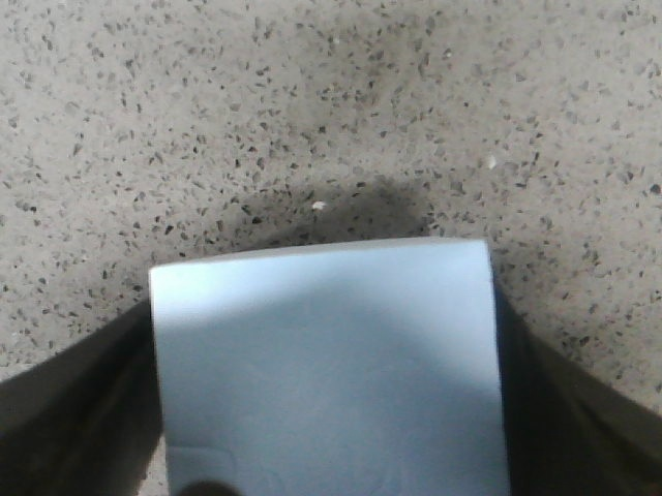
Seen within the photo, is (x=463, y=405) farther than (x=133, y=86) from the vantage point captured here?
No

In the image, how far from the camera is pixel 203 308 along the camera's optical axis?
0.09 m

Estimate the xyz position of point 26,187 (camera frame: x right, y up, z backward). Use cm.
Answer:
(-8.9, 1.1, -15.0)

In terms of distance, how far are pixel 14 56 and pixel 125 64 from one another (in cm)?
3.3

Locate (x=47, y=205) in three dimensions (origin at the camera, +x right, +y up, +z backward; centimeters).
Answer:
(-8.3, 0.6, -14.9)

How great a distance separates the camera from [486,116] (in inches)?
5.71

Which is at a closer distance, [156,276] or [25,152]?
[156,276]

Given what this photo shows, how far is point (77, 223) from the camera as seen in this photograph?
14.9cm

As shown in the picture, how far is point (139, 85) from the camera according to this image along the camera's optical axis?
14.9cm

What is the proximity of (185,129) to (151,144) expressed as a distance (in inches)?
0.43

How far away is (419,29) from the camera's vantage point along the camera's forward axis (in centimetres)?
14.6

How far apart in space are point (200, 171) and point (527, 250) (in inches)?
3.79

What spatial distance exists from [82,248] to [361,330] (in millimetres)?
100

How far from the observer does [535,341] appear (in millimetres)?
92

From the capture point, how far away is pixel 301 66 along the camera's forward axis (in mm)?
147

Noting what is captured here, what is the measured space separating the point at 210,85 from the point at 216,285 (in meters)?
0.08

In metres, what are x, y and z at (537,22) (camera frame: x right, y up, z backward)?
(0.058, 0.058, -0.145)

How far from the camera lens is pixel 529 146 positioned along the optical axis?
0.14 metres

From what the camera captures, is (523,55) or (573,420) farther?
(523,55)

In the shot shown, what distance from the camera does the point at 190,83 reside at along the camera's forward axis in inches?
5.85

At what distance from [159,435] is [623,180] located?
13.5cm
